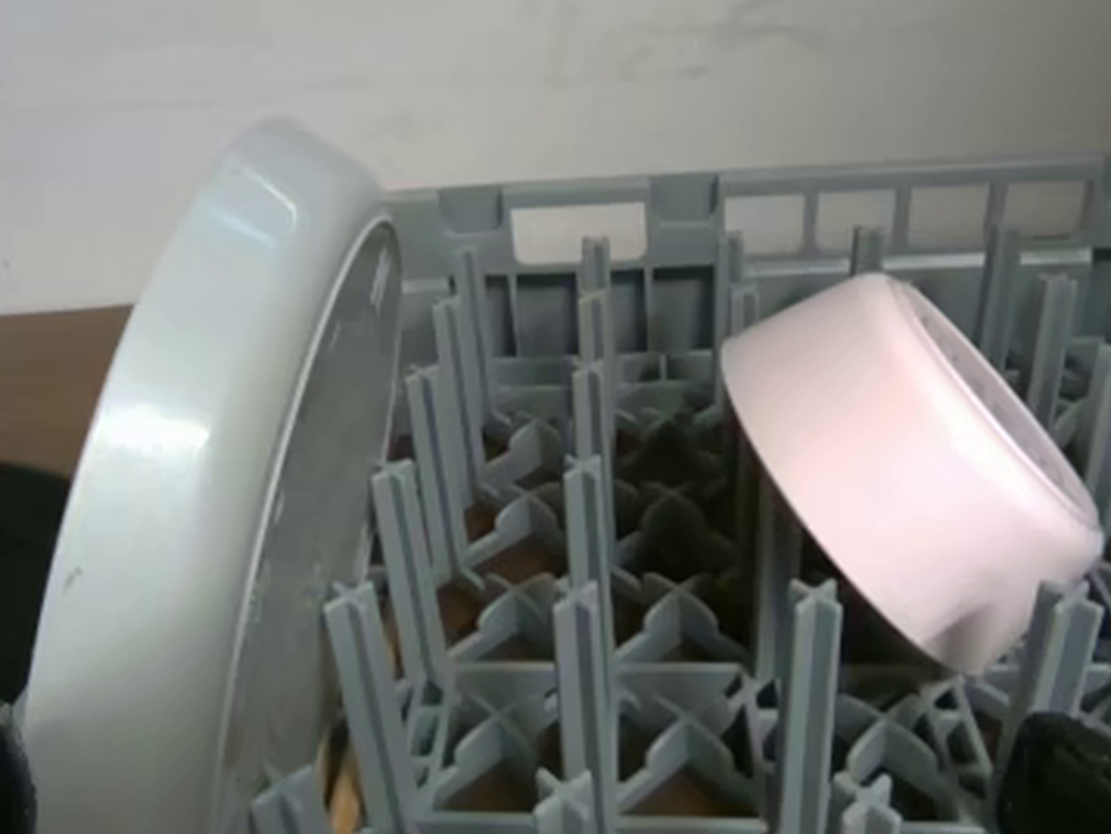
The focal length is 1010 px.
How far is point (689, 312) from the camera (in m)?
0.481
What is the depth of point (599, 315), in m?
0.462
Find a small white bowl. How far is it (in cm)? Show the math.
Pixel: (928, 483)
Opposite edges: (786, 310), (1030, 608)
Apparent span = √((1030 - 786)² + (608 - 310)²) = 385 px
True span ≈ 10.3 cm
Distance from the camera = focal length × true span / apparent span = 1010 × 10.3 / 385 = 27.0 cm
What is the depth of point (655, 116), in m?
0.592
